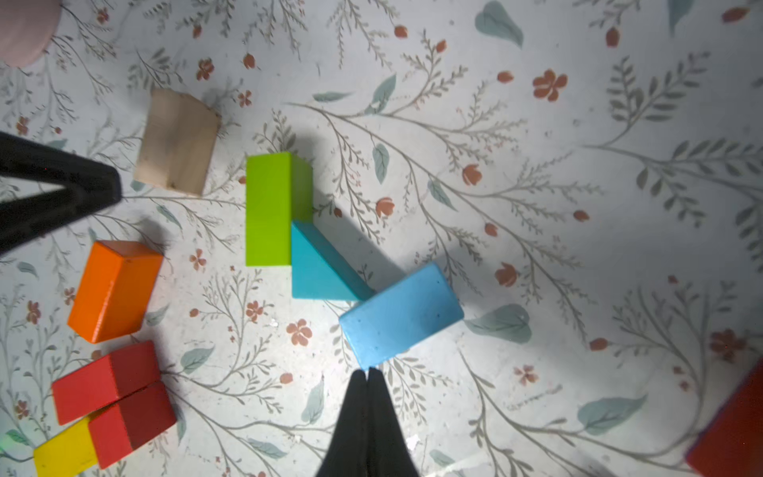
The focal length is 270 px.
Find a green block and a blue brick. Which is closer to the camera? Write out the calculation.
Green block: pixel (279, 176), depth ≈ 15.1 cm
Blue brick: pixel (417, 307), depth ≈ 12.9 cm
Comparison: 12.9 < 15.1
Answer: blue brick
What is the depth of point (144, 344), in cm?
19.5
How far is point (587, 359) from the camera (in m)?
0.137
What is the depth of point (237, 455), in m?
0.179
